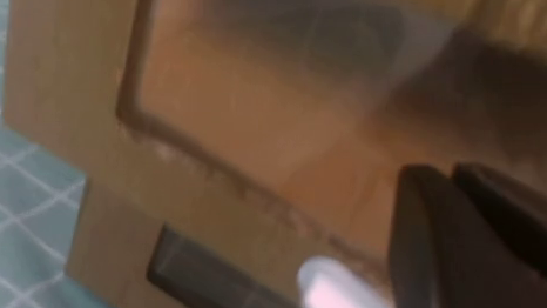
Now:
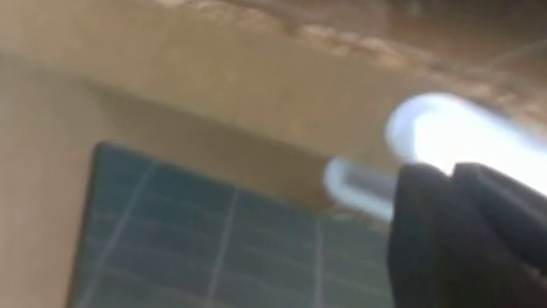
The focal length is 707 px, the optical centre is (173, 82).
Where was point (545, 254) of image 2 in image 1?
on the gripper
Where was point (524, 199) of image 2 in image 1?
on the gripper
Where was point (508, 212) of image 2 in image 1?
on the gripper
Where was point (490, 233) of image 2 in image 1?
on the gripper
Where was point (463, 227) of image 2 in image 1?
on the gripper
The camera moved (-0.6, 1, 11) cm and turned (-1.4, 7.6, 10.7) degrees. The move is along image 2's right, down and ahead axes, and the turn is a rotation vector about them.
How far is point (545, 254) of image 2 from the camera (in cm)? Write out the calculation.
In image 1: it moves with the camera, so can't triangulate
Depth by eye ~ 7.2 cm
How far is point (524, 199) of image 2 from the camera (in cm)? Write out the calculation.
In image 1: it moves with the camera, so can't triangulate
Depth by eye ~ 9.3 cm
